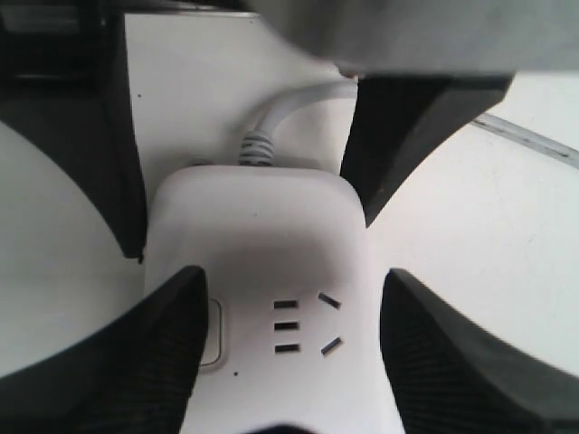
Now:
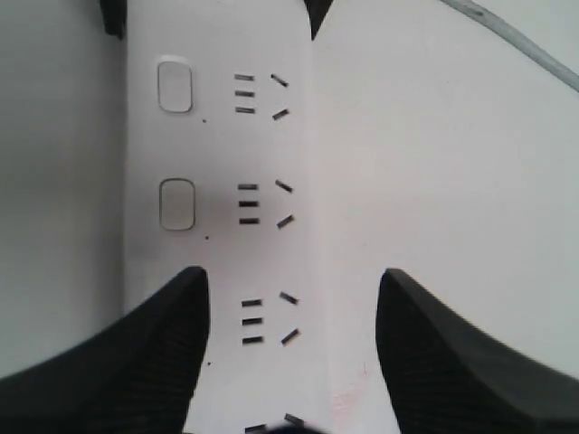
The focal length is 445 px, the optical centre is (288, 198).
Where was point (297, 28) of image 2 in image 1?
[348, 232]
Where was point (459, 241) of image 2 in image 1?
out of view
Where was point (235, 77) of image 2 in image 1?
[275, 309]
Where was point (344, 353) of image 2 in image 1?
out of view
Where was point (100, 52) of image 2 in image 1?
[120, 267]
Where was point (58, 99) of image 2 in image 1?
[68, 332]
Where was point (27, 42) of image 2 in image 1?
[36, 267]
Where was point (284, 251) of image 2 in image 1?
out of view
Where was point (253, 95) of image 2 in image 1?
[297, 329]
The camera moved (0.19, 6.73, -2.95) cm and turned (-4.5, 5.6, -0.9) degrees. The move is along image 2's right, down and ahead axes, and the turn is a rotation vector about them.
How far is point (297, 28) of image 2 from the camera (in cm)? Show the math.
Match in image 1: (348, 232)
Lens distortion: small
Without the rotation = (348, 232) rotated by (4.5, -5.6, 0.9) degrees = (304, 197)
Parallax in y = 197 − 28 = 169 px
Pixels from centre = 197 − 198 = -1 px
Depth = (focal length × move down − pixels from centre × move ahead) ÷ parallax = (445 × 6.73 − (-1) × (-2.95)) ÷ 169 = (2994.85 − 2.95) ÷ 169 = 2991.9 ÷ 169 = 17.7 cm
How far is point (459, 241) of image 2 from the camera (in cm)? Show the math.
Match in image 1: out of view, so can't triangulate
Depth ≈ 23.4 cm
